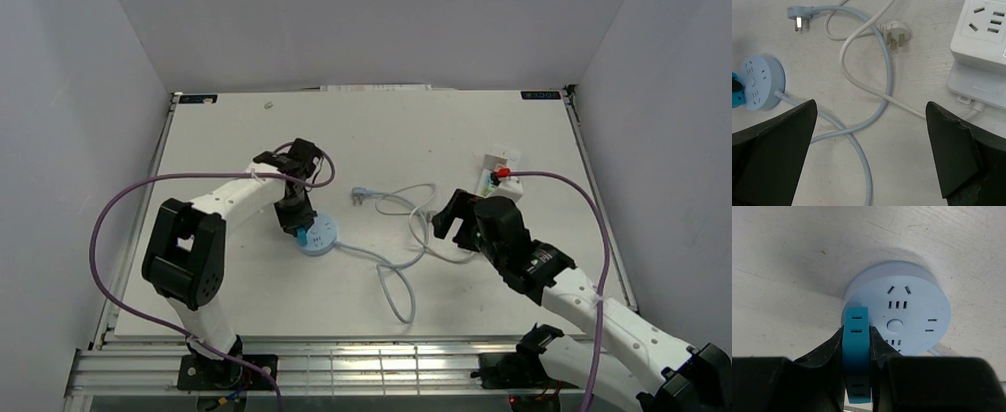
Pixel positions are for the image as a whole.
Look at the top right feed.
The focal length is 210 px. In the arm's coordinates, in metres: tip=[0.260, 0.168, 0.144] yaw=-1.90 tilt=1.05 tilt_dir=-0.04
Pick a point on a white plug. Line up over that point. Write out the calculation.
White plug: pixel (892, 34)
Where the gripper would land: (919, 104)
Offset right in the image: about -0.027 m
Offset up in the image: about 0.089 m
Image right, in the arm's axes = (cos(yaw), sin(yaw)) = (cos(-1.90), sin(-1.90)) = (-0.323, -0.946)
Image up, in the arm's axes = (-sin(yaw), cos(yaw)) = (0.946, -0.323)
Move = offset right * image right + offset up * image up = -0.027 * (-0.323, -0.946) + 0.089 * (0.946, -0.323) = (0.093, -0.003) m
New position = tip + move = (0.260, 0.168) + (0.093, -0.003) = (0.353, 0.165) m
Length of the move = sqrt(0.093^2 + (-0.003)^2) = 0.093 m
Lined up already (within 0.02 m)? 0.093 >= 0.02, so no
